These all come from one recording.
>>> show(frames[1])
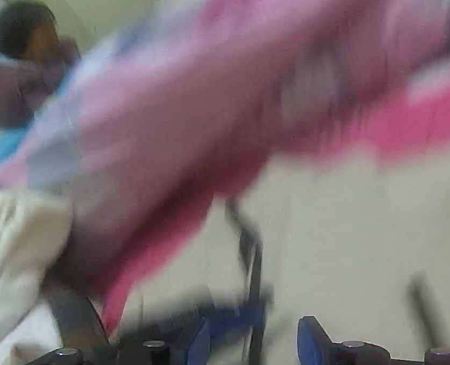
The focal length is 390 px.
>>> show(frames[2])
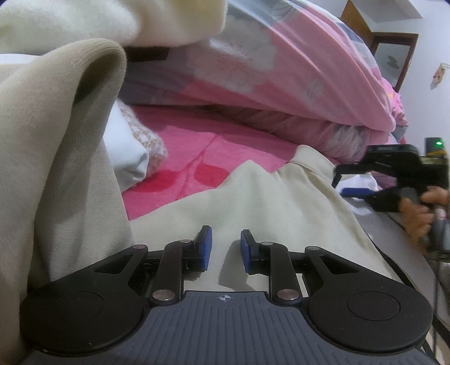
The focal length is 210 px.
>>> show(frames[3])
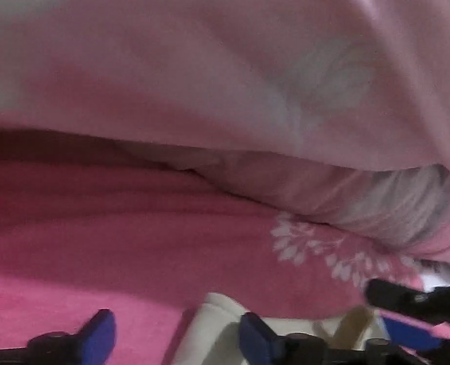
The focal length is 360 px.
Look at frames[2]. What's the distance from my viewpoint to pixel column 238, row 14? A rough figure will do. 211 mm from the camera.
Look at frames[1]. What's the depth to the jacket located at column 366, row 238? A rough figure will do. It's roughly 367 mm from the lens.
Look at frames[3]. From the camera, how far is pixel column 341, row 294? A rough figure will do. Roughly 281 mm from the viewpoint.
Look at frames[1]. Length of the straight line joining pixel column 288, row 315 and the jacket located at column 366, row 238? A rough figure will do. About 104 mm, straight-line.
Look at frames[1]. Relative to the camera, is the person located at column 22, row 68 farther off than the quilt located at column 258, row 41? Yes
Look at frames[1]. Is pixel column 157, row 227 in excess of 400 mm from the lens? Yes
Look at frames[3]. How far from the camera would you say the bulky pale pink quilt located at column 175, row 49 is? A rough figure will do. Approximately 115 mm.
